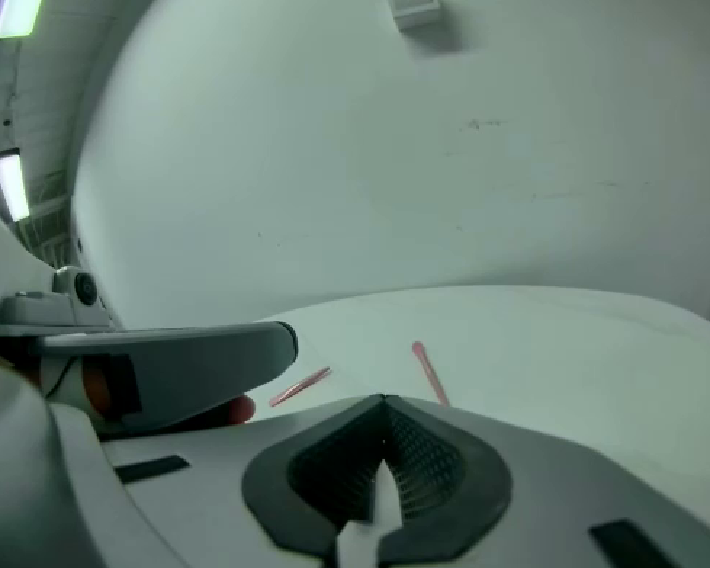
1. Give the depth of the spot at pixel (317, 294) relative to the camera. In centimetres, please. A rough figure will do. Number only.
63
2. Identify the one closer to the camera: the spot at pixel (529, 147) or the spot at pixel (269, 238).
spot at pixel (529, 147)
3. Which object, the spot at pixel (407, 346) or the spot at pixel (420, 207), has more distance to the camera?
spot at pixel (420, 207)
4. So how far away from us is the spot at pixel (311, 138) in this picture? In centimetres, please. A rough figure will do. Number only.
45
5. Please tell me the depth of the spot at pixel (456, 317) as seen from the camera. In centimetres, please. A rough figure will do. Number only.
36
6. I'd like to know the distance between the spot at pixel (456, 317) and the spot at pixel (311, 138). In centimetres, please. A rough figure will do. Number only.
49
